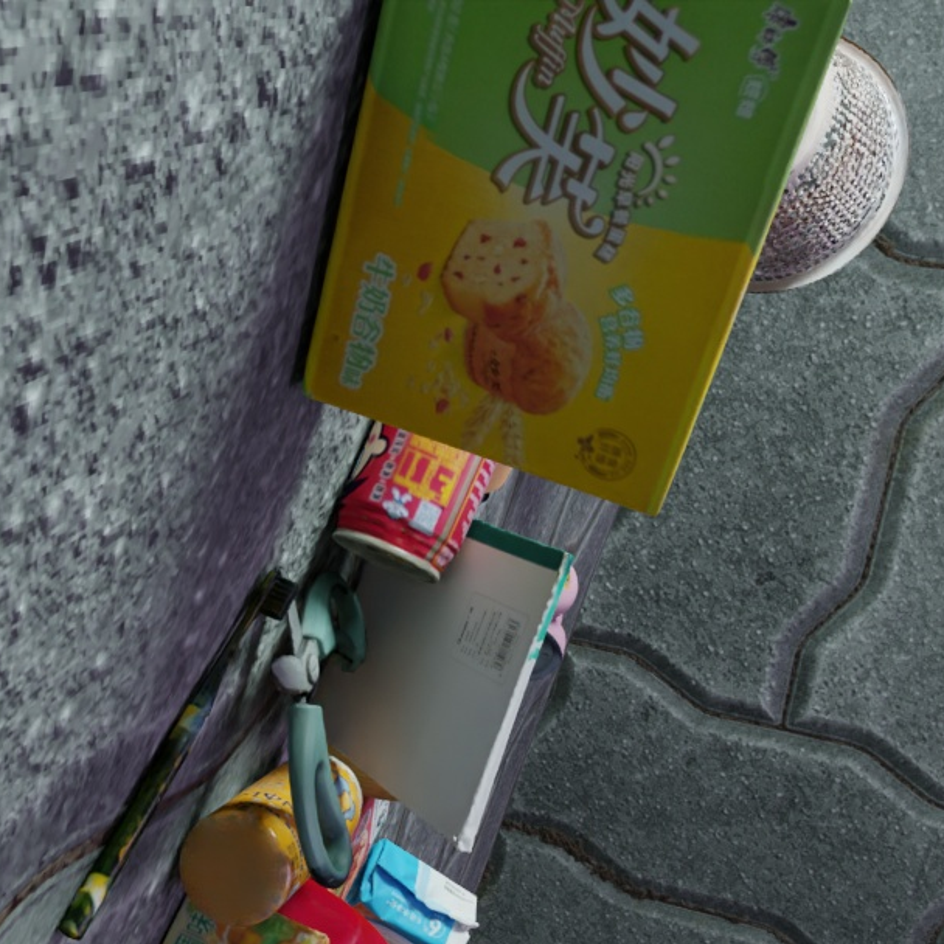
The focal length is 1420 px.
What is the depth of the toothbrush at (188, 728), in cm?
60.9
